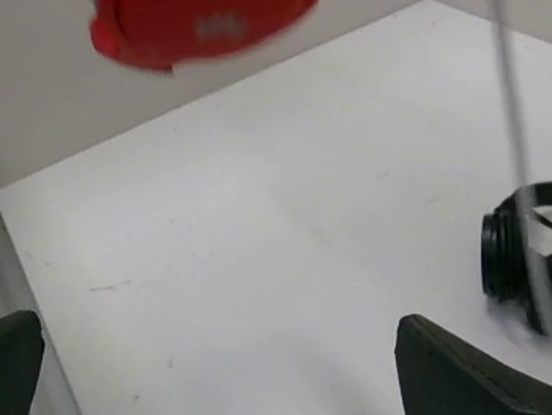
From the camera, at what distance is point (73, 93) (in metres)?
0.759

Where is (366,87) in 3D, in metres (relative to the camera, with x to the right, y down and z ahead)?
(0.113, -0.149, 0.797)

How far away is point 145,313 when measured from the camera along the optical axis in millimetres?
561

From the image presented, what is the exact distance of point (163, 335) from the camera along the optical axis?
1.761ft

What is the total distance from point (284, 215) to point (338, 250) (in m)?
0.078

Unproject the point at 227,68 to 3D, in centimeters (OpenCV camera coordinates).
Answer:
(-6.7, -18.8, 85.6)

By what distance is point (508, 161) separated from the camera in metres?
0.643

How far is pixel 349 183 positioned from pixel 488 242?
0.203 metres

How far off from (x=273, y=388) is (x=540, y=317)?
205 mm

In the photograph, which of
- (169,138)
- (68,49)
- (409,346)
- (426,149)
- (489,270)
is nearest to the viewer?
(409,346)

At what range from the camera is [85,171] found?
2.489ft

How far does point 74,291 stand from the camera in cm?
59.8

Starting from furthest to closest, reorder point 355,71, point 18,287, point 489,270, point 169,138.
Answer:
point 355,71 > point 169,138 > point 18,287 > point 489,270

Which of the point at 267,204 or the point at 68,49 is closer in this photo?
the point at 267,204

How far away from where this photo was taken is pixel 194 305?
0.558m

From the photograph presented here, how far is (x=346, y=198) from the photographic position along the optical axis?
0.640 metres

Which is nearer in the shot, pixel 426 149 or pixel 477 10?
pixel 426 149

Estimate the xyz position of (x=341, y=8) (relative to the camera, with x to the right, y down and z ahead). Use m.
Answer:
(0.092, -0.282, 0.908)

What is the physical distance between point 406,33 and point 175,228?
457 mm

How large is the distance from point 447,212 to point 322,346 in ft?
0.633

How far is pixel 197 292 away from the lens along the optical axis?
0.571 m

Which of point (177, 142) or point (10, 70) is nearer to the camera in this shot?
point (10, 70)

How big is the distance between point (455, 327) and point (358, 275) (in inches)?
3.84
